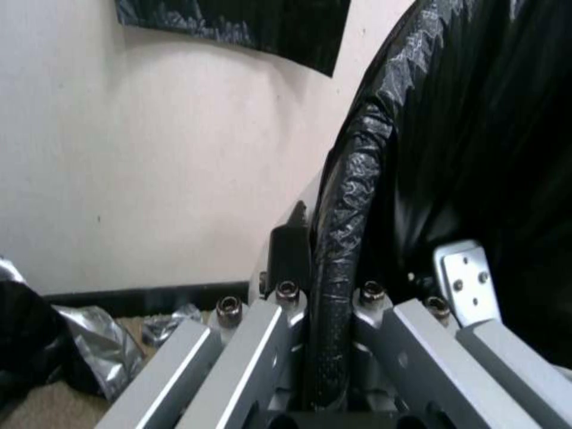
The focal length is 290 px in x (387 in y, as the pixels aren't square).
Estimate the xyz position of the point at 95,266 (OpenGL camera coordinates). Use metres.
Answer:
(-0.328, -0.067, -0.497)

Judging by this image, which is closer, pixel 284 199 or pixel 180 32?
pixel 180 32

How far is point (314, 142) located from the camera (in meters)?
0.520

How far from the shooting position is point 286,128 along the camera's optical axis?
49.5 cm

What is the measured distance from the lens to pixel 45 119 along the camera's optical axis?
1.273 feet

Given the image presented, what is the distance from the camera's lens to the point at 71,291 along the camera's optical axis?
503mm

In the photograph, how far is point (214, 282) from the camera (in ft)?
1.925

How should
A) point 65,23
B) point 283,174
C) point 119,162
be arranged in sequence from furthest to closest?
1. point 283,174
2. point 119,162
3. point 65,23

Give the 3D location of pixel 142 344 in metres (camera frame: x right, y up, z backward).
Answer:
(-0.259, -0.176, -0.524)

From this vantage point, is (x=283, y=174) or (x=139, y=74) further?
(x=283, y=174)

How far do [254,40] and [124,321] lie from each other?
0.444 metres

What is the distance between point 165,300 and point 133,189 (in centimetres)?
18.6

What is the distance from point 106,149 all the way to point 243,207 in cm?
22.5

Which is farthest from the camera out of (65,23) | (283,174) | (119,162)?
(283,174)

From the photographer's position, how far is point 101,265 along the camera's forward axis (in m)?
0.500

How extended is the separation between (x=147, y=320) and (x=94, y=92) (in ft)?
1.053

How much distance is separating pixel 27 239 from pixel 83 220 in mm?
83

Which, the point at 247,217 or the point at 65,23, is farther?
the point at 247,217

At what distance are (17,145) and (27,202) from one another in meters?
0.068

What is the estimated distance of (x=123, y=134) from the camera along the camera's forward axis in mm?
425

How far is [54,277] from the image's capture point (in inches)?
19.06

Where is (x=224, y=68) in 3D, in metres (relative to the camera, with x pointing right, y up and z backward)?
(-0.090, 0.161, -0.427)

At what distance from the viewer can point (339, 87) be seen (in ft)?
1.606
